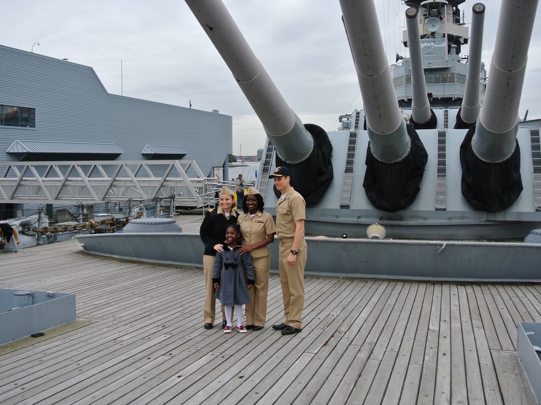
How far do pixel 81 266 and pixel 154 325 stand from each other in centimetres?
313

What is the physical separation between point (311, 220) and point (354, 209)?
61cm

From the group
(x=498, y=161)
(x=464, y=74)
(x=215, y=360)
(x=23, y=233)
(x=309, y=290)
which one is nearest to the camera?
(x=215, y=360)

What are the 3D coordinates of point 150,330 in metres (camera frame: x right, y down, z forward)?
(-0.89, 0.95, 4.19)

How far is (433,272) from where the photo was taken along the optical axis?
5.70 m

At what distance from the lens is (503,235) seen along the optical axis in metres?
6.99

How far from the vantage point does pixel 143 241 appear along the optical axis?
23.1 ft

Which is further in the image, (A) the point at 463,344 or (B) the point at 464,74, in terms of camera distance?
(B) the point at 464,74

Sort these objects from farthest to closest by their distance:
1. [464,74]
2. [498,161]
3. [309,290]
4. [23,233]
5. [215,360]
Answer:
[464,74] → [23,233] → [498,161] → [309,290] → [215,360]

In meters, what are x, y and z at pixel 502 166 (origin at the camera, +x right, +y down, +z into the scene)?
(2.70, -0.42, 6.54)

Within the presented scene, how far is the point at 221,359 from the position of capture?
352 centimetres

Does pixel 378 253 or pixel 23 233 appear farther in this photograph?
pixel 23 233

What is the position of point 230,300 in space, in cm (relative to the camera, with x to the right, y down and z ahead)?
(-28, 69, 398)

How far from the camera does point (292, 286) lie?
3.95m

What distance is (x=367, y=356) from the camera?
138 inches

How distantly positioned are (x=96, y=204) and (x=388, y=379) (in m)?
13.7

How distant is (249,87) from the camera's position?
5.61 meters

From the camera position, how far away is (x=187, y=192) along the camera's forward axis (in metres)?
15.6

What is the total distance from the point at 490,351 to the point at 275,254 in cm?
301

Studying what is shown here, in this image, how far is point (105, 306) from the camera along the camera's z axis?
495 cm

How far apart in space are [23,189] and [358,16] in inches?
631

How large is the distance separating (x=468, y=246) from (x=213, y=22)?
317cm

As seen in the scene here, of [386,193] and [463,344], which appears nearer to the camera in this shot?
[463,344]
